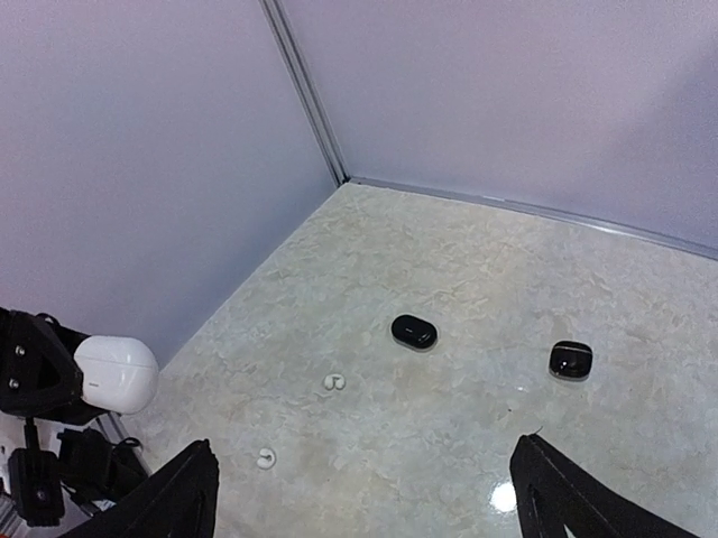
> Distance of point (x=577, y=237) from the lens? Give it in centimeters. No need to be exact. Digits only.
55
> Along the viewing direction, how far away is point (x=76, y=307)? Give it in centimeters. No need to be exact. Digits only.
53
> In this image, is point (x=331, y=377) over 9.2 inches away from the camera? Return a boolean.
true
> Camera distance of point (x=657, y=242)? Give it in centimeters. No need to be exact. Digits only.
49
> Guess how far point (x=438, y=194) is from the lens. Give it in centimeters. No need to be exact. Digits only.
75
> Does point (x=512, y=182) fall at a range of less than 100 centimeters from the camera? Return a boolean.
true
